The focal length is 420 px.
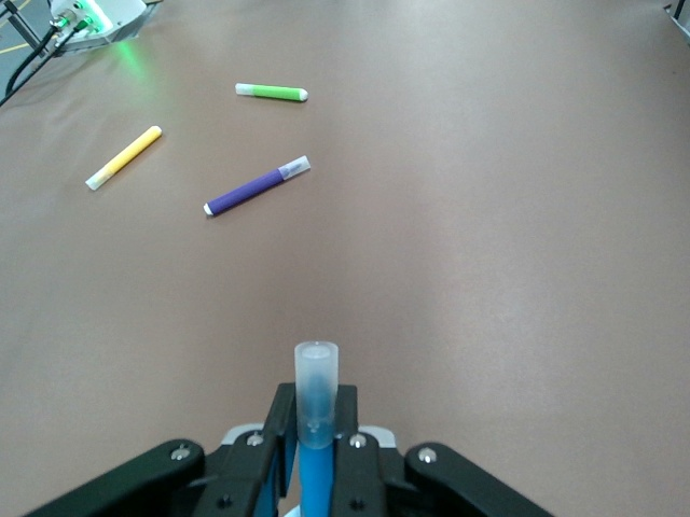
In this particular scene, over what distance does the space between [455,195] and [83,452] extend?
1.306ft

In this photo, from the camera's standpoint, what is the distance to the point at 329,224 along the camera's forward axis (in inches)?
16.82

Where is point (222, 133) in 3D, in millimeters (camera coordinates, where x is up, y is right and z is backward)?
(180, -176, -586)

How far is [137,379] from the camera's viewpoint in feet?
1.214

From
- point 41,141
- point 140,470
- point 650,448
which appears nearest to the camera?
point 140,470

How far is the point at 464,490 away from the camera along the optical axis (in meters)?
0.096

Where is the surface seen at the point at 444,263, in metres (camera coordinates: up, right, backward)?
(-0.003, 0.085, -0.365)

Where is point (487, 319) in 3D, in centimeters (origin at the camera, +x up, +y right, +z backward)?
(-4.6, 10.9, -32.4)

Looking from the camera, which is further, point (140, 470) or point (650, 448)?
point (650, 448)

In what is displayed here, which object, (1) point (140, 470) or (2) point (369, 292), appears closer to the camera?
(1) point (140, 470)

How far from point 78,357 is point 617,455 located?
45.4 cm

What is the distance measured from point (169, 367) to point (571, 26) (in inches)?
24.53

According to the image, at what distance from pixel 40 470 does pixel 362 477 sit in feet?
1.221

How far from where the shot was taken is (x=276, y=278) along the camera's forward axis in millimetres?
401

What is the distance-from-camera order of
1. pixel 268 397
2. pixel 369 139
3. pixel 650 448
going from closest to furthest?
pixel 650 448 → pixel 268 397 → pixel 369 139

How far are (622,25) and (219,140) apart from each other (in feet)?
1.757

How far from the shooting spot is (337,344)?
13.52 inches

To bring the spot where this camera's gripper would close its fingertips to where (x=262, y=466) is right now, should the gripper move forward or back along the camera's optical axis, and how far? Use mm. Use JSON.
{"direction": "back", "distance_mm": 58}

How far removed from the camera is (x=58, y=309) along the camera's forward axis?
45.0 cm

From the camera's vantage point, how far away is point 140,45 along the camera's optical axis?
0.878 meters

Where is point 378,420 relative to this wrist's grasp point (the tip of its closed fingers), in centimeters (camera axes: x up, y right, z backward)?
(-5.5, 3.3, -13.5)

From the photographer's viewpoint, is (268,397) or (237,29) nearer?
(268,397)

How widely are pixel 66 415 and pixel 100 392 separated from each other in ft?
0.109

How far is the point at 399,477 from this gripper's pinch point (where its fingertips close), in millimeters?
60

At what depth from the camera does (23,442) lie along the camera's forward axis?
36.0 cm

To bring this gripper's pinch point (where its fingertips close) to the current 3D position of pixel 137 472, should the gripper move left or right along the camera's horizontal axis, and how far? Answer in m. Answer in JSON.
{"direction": "left", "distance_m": 0.042}

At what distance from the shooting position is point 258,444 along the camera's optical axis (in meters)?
0.116
